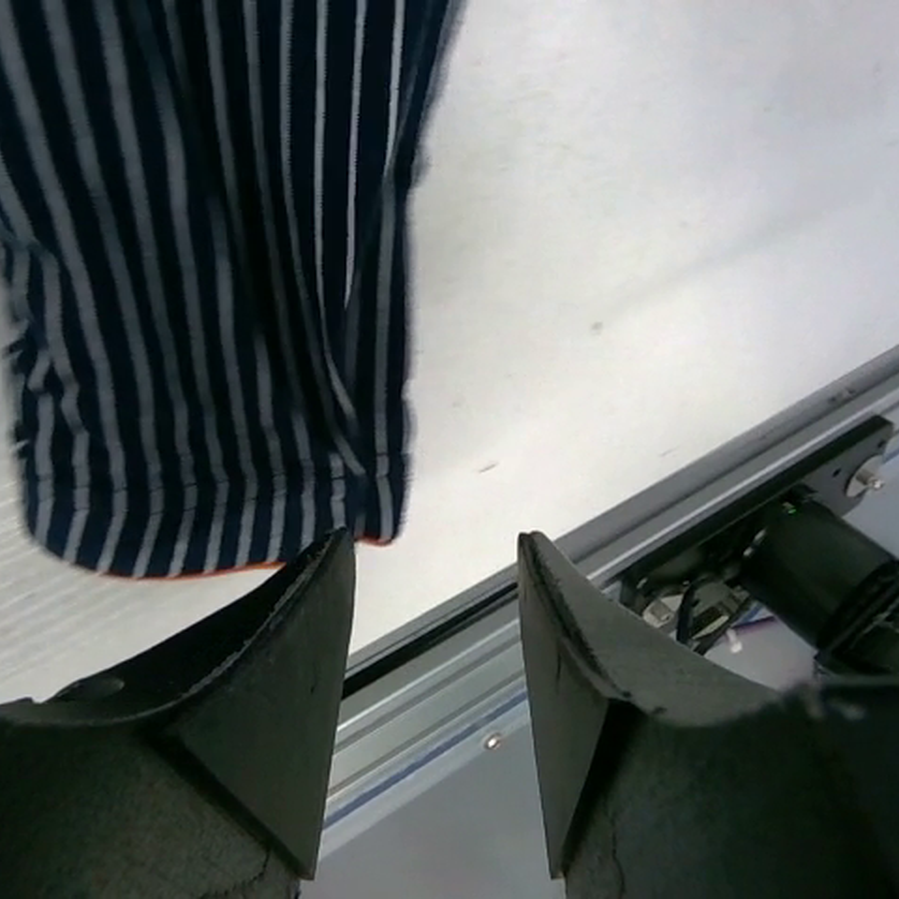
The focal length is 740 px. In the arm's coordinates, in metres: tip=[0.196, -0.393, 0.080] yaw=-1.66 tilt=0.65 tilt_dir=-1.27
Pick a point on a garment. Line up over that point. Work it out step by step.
Garment: pixel (197, 163)
Spot straight below the gripper: (326, 423)
Offset right in the picture ≈ -0.017 m
Offset up in the picture ≈ 0.065 m
Picture right, in the arm's axes = (cos(yaw), sin(yaw)) = (cos(-1.66), sin(-1.66)) = (-0.089, -0.996)
Picture up, in the arm's axes = (-sin(yaw), cos(yaw)) = (0.996, -0.089)
Move = offset right × picture right + offset up × picture up = -0.017 × (-0.089, -0.996) + 0.065 × (0.996, -0.089) = (0.066, 0.011) m
Target = tip + move = (0.196, -0.393) + (0.066, 0.011) = (0.262, -0.382) m
Distance to move = √(0.066² + 0.011²) = 0.067 m
Already lined up (within 0.02 m)? 0.067 ≥ 0.02, so no
